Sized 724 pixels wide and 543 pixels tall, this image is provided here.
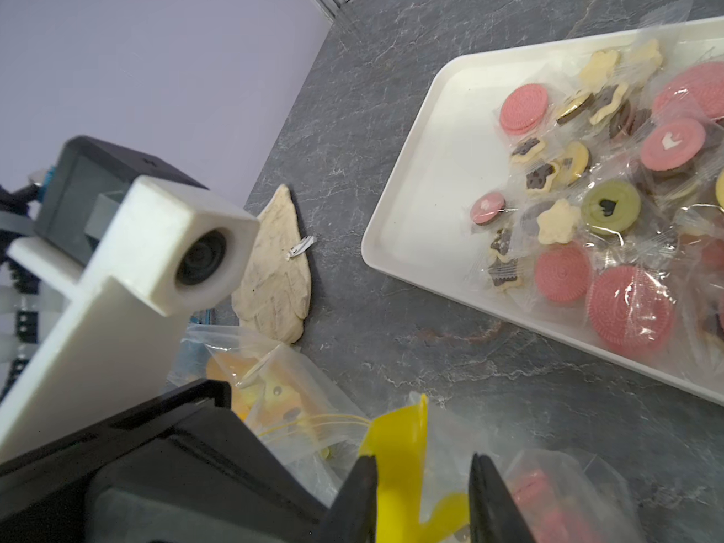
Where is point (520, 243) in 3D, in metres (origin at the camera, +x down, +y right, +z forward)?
(-0.019, 0.115, 0.253)

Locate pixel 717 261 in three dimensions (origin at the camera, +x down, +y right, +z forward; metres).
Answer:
(-0.005, 0.187, 0.168)

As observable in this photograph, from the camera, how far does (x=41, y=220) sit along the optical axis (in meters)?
0.12

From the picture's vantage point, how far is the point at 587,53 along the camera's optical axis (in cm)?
28.2

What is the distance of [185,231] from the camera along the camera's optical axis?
0.09 meters

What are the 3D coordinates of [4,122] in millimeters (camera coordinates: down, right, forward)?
(-168, -425, 520)

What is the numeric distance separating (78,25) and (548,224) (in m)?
0.64

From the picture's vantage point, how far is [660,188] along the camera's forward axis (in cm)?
18.2

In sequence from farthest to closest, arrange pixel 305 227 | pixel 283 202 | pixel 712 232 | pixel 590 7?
1. pixel 283 202
2. pixel 305 227
3. pixel 590 7
4. pixel 712 232

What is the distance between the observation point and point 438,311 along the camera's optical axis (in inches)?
12.37

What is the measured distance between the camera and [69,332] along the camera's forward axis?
9.3cm

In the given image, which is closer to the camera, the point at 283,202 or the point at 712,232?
the point at 712,232

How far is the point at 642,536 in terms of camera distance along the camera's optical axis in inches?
6.94

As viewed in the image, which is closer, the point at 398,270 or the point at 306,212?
the point at 398,270

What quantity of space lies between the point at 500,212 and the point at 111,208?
25.6 centimetres

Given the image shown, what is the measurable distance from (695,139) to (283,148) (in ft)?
1.84

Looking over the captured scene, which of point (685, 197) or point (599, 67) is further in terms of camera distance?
point (599, 67)

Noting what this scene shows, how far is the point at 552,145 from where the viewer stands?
26.5 centimetres

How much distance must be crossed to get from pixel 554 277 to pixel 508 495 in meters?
0.20

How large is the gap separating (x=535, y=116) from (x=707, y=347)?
0.678ft

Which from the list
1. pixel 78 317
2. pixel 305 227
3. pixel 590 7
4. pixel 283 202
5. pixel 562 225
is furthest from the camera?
pixel 283 202

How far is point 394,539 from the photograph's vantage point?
0.09 metres

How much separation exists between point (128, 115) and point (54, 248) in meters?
0.56
